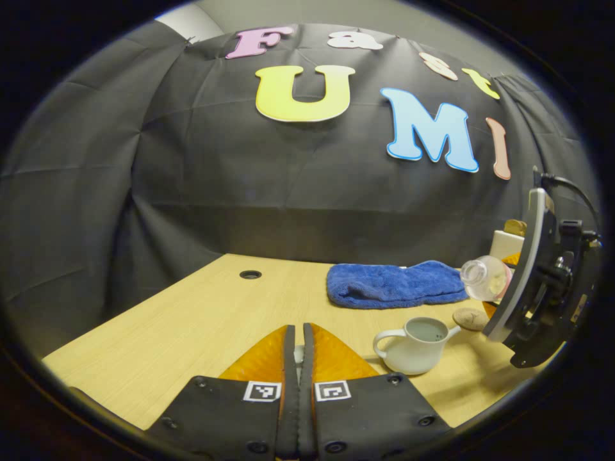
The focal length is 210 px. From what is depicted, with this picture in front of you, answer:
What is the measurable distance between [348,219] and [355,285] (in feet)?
0.899

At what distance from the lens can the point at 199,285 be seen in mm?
398

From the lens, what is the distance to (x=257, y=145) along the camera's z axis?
565 mm

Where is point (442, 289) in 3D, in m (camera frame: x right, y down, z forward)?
(0.307, 0.146, 0.371)

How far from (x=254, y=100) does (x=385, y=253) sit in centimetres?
71.5

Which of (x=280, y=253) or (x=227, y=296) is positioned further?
(x=280, y=253)

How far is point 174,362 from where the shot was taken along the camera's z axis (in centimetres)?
16.1

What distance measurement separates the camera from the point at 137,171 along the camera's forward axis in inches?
21.71

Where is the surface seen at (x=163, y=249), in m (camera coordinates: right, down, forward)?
(-0.530, 0.076, 0.620)

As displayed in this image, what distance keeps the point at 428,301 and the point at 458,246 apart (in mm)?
384

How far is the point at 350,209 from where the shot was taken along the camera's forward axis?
599 mm

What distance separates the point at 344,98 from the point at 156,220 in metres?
0.809

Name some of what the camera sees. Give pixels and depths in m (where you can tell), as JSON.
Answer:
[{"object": "teapot", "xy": [417, 346], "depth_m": 0.173}, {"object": "coaster", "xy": [470, 318]}, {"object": "wood-grain table", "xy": [194, 320], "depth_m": 0.266}, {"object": "water bottle", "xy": [485, 278]}, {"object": "cream box", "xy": [505, 243]}]

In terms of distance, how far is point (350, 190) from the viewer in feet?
1.933

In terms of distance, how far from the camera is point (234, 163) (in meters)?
0.574

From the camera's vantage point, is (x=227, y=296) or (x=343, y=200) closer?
(x=227, y=296)

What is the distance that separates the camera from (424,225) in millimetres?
597

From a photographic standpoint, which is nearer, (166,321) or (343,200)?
(166,321)
